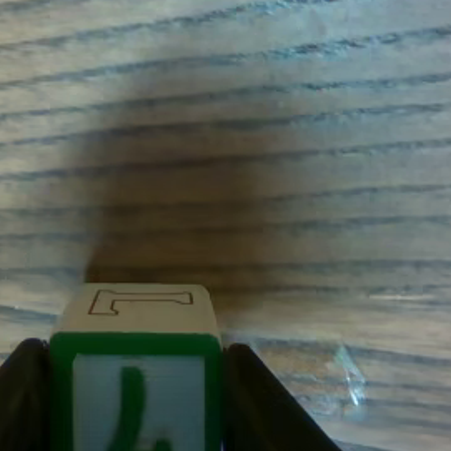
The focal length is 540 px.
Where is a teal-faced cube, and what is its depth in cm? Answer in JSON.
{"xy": [135, 351], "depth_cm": 8.3}
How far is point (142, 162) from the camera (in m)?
0.121
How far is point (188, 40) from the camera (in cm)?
11.8
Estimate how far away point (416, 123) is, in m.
0.112
